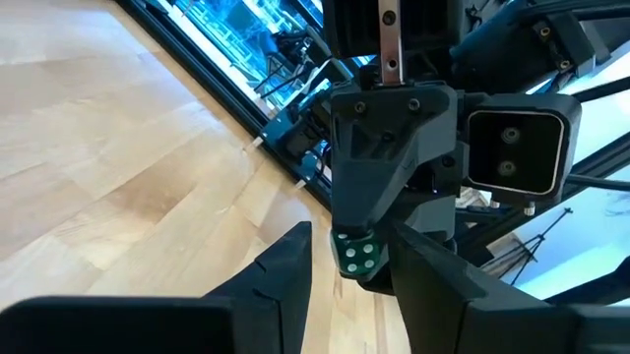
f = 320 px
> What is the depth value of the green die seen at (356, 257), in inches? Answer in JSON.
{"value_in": 4.9}
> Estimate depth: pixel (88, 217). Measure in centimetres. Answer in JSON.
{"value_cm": 25.3}
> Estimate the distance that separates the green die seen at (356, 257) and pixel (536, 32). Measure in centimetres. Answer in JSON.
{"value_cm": 17.4}
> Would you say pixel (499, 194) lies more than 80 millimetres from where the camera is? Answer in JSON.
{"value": true}
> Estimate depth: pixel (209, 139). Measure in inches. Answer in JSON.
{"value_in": 18.2}
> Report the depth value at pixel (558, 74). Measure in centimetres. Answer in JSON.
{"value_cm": 19.3}
